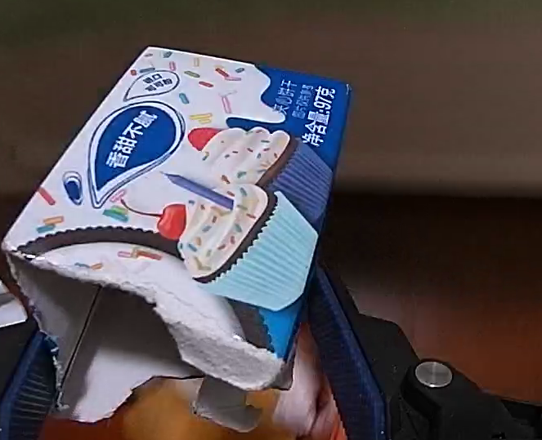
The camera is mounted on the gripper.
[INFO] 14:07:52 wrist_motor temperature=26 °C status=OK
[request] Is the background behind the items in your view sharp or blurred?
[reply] Blurred
[request] Which has the larger distance to the camera, the point at x=312, y=23 or the torn blue cookie box at pixel x=190, y=193?
[reply] point at x=312, y=23
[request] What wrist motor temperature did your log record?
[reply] 26 °C
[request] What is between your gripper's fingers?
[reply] A torn, open cardboard snack box is between the gripper's fingers.
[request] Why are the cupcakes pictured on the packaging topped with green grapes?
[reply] They aren't topped with green grapes; the toppings include a red cherry and colourful sprinkles.
